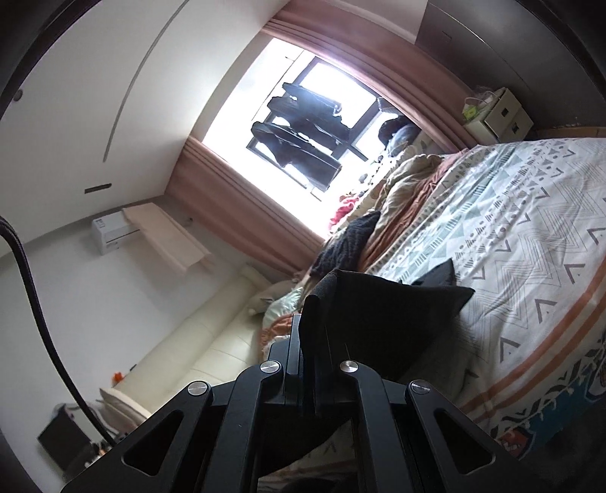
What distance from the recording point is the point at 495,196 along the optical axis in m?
0.45

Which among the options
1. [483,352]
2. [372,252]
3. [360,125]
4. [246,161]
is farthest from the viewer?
[246,161]

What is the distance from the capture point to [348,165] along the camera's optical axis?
2.50 metres

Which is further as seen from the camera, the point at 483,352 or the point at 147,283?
the point at 147,283

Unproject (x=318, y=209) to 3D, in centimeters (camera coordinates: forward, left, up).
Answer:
(261.2, -15.1, 58.0)

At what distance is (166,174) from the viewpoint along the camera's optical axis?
194.3 cm

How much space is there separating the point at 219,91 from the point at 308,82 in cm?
112.4

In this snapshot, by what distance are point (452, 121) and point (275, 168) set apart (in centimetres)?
216.3

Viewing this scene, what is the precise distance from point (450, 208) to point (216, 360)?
4.880ft

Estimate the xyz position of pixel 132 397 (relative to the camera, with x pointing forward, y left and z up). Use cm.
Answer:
(82.6, 91.6, -72.2)

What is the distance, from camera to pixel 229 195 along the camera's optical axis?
198.1 centimetres

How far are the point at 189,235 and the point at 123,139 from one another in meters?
1.07

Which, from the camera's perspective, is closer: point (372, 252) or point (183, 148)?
point (372, 252)

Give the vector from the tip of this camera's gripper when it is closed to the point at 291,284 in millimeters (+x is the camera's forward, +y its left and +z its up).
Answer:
(1843, 115, -163)

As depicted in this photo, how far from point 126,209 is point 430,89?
2.63 metres

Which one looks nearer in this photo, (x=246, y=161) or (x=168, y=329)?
(x=168, y=329)

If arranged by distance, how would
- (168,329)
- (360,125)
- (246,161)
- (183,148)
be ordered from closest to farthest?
(168,329) < (183,148) < (360,125) < (246,161)

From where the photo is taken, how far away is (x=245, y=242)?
214.9 centimetres

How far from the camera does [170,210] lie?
208.0cm

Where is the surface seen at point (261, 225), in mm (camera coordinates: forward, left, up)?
(2029, 383, 315)

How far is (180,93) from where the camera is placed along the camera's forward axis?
1.27m

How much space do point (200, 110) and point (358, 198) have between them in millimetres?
1687

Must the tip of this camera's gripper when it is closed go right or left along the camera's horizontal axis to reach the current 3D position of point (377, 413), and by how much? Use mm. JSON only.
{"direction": "right", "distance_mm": 20}

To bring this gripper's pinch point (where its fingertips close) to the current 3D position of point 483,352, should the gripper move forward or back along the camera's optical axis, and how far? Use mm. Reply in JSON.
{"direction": "forward", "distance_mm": 113}

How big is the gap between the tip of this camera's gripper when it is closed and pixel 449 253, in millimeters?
575

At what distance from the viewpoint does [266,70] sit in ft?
5.93

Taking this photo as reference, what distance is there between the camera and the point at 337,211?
205.9 cm
